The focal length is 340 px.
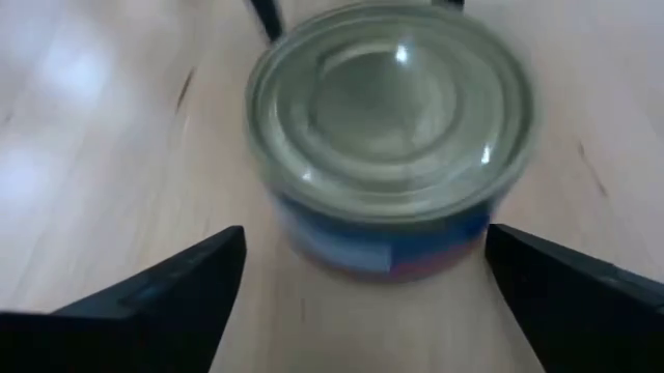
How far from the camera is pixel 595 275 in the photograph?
69mm

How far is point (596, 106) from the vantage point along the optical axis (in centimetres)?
12.7

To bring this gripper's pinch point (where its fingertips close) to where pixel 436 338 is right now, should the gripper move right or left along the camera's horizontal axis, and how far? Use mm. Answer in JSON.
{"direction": "right", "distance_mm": 20}

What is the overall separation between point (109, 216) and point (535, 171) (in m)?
0.156

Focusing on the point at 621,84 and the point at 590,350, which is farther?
the point at 621,84

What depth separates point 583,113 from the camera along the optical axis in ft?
0.414

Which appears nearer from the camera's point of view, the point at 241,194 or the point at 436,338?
the point at 436,338

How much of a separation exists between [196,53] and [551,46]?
0.163 meters

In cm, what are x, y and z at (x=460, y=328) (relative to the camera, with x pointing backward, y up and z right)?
(-9.7, -4.1, 3.7)

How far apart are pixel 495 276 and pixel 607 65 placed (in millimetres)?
104

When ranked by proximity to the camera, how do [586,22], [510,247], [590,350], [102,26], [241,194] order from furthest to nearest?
[102,26], [586,22], [241,194], [510,247], [590,350]

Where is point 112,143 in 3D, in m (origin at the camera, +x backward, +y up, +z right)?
(-0.143, 0.019, -0.093)

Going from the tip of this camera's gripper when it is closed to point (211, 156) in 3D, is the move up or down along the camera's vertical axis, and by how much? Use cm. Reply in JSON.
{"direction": "up", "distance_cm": 3.1}

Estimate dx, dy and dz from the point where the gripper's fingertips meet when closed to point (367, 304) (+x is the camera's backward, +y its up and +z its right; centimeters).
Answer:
(0.6, -1.7, 0.1)

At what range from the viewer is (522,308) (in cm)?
8.9

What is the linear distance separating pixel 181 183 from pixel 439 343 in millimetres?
106

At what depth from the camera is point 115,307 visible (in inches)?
2.39

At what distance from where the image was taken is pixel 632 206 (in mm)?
108

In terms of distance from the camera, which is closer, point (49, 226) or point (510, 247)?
point (510, 247)

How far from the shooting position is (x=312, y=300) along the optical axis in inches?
4.13

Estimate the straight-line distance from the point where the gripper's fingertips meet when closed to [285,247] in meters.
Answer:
0.026

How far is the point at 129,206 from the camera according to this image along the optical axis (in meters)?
0.128

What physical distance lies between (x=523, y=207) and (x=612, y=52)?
86 millimetres

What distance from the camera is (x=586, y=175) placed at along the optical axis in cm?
11.5

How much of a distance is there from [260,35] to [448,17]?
0.337ft

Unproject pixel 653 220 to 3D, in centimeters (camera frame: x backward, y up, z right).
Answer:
(-10.6, -1.0, 10.2)

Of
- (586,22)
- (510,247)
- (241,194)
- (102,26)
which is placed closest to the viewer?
(510,247)
